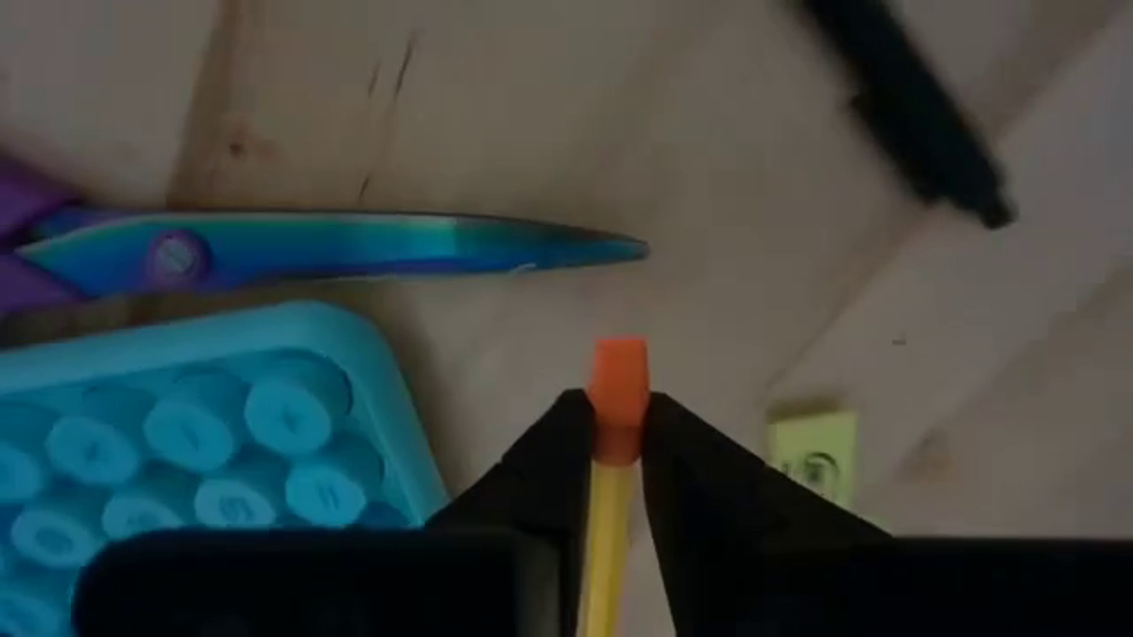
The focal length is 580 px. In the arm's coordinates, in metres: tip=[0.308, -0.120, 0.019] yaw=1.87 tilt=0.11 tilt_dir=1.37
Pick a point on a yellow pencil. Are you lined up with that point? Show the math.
Yellow pencil: pixel (608, 478)
Where the gripper would land: (623, 423)
Gap right in the picture ≈ -0.005 m
Gap up in the picture ≈ -0.006 m
Picture right, in the arm's axes = (cos(yaw), sin(yaw)) = (cos(1.87), sin(1.87)) = (-0.295, 0.956)
Picture up, in the arm's axes = (-sin(yaw), cos(yaw)) = (-0.956, -0.295)
Move = gap right × picture right + gap up × picture up = -0.005 × (-0.295, 0.956) + (-0.006) × (-0.956, -0.295) = (0.007, -0.003) m
Target = tip + move = (0.308, -0.120) + (0.007, -0.003) = (0.315, -0.123) m
Distance to move = √(0.007² + (-0.003)²) = 0.008 m
Lined up (within 0.02 m)? 0.008 < 0.02, so yes
